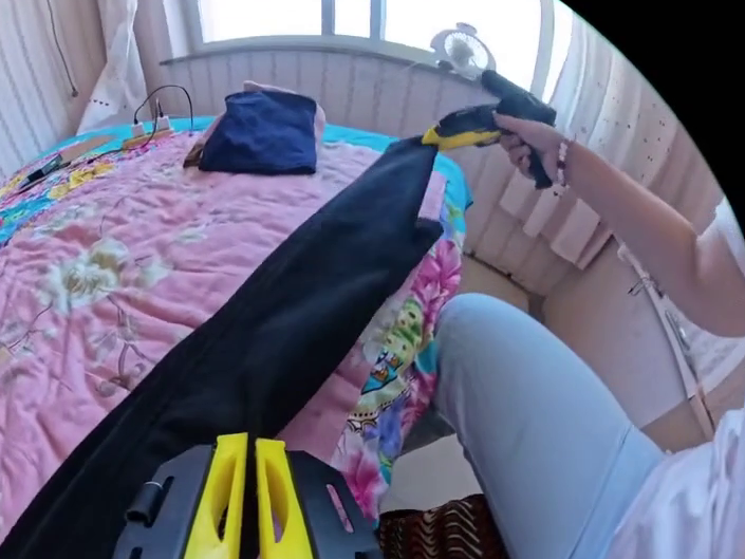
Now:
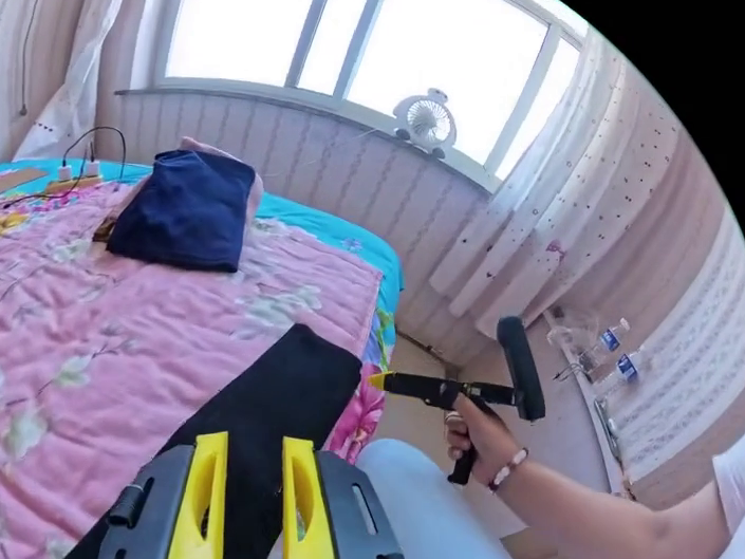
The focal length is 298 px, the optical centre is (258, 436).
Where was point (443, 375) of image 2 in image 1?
[526, 306]
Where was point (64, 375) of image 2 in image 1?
[184, 237]
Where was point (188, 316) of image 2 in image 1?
[280, 200]
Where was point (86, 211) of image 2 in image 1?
[169, 152]
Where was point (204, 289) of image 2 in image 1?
[289, 185]
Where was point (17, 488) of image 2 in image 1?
[148, 305]
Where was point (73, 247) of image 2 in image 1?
[167, 173]
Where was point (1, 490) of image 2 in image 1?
[133, 310]
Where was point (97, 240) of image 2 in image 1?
[188, 165]
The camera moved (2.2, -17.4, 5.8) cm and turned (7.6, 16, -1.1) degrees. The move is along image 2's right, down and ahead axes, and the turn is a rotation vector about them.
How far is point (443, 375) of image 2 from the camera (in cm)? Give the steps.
Same point in image 1: (526, 306)
Lens distortion: too large to triangulate
Estimated depth ≈ 147.8 cm
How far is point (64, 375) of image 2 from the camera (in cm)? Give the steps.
Same point in image 1: (184, 237)
Lens distortion: too large to triangulate
Estimated depth ≈ 31.0 cm
